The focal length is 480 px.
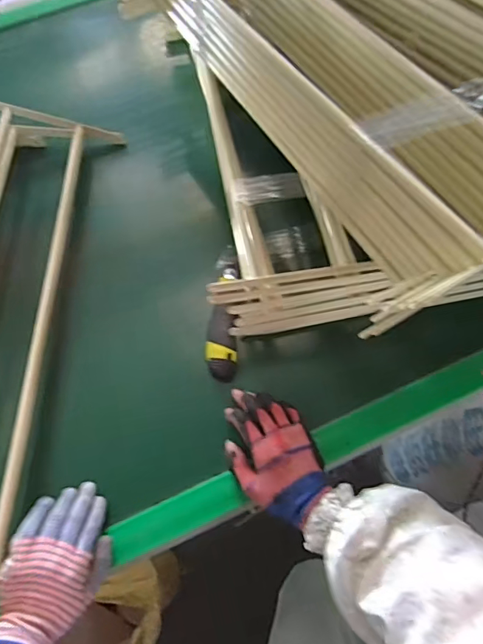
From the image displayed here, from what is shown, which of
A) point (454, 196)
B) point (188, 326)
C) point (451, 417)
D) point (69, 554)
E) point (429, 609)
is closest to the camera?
point (429, 609)

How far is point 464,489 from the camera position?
1.092 m

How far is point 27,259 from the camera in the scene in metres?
0.786

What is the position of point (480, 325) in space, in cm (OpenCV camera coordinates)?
(45.1, 0.6, 91.8)

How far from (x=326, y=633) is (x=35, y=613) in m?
0.378

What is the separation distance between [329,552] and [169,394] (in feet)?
1.243

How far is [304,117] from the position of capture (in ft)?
1.922

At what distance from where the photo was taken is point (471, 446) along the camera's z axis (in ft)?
3.395

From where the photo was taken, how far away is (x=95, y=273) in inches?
29.82

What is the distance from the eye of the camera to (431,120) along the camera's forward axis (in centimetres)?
53.8

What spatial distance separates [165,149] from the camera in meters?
1.033

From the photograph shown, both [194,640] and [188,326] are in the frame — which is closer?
[188,326]

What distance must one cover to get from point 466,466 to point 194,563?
2.423 ft

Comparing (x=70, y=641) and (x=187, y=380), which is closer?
(x=187, y=380)

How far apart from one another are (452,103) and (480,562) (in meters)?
0.460

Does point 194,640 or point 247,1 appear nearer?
point 247,1

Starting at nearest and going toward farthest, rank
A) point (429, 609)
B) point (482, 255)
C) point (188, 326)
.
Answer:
1. point (429, 609)
2. point (482, 255)
3. point (188, 326)

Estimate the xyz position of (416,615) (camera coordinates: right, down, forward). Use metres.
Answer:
(0.142, 0.237, 0.394)

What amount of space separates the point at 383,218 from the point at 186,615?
3.873ft

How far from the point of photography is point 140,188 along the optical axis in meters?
0.960

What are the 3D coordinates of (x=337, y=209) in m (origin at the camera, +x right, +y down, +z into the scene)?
(0.118, -0.140, 0.594)

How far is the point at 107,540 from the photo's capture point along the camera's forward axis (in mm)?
531

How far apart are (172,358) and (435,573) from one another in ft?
1.571
